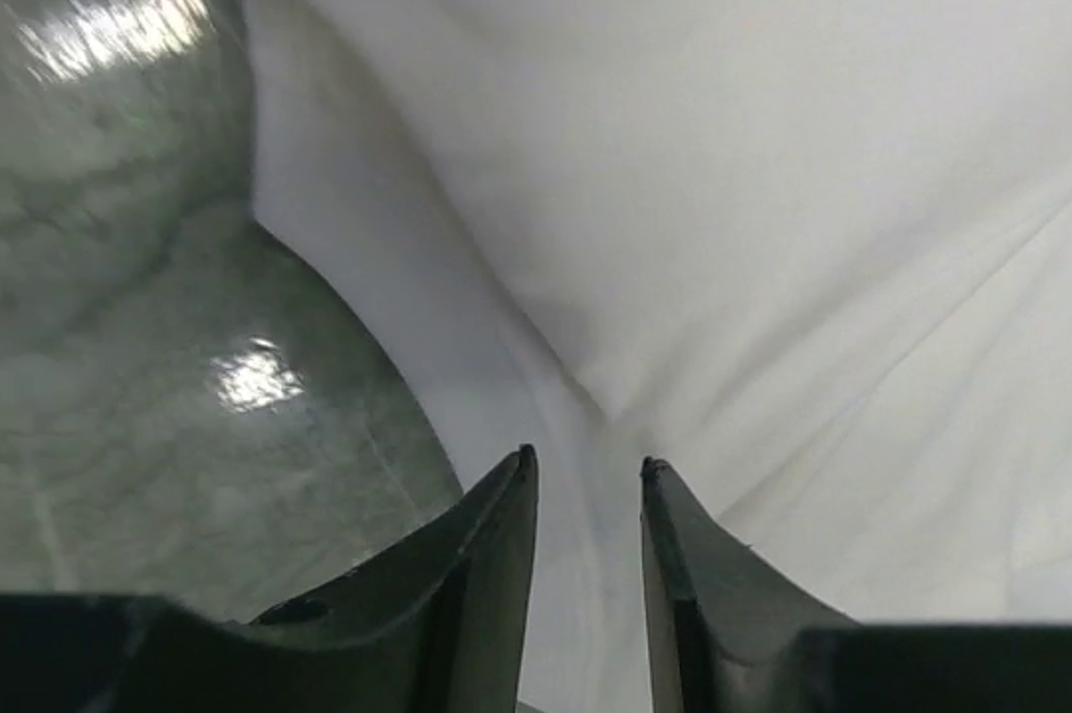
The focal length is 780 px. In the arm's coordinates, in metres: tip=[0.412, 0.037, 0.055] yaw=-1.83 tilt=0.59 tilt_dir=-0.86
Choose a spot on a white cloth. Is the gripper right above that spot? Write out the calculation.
White cloth: pixel (841, 206)
Going straight down, the gripper lands at: (532, 387)
Offset right in the image ~ 0.082 m
Offset up in the image ~ 0.039 m
Image right, in the arm's axes = (cos(yaw), sin(yaw)) = (cos(-1.83), sin(-1.83)) = (-0.256, -0.967)
Image up, in the arm's axes = (-sin(yaw), cos(yaw)) = (0.967, -0.256)
Move = offset right * image right + offset up * image up = 0.082 * (-0.256, -0.967) + 0.039 * (0.967, -0.256) = (0.017, -0.089) m
Goal = tip + move = (0.412, 0.037) + (0.017, -0.089) = (0.429, -0.052) m
Distance to move = sqrt(0.017**2 + (-0.089)**2) = 0.091 m
Lined up (within 0.02 m)? 0.091 >= 0.02, so no
